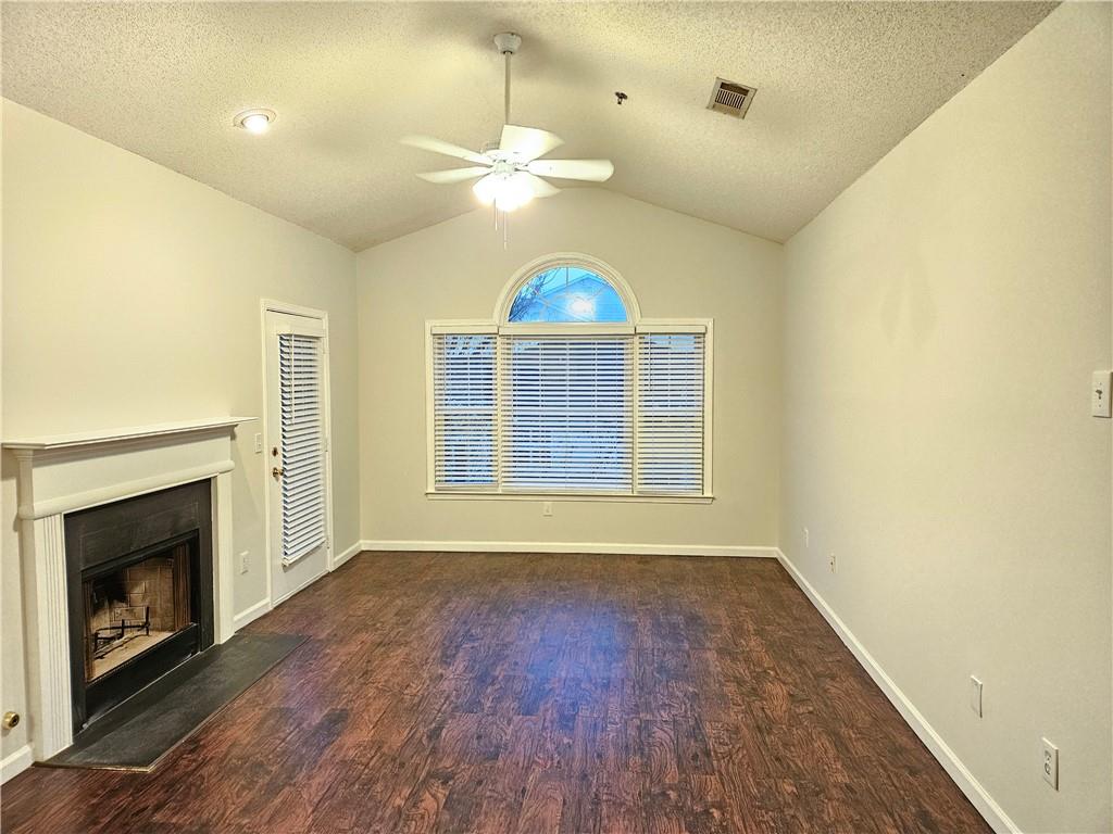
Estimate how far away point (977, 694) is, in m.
2.70
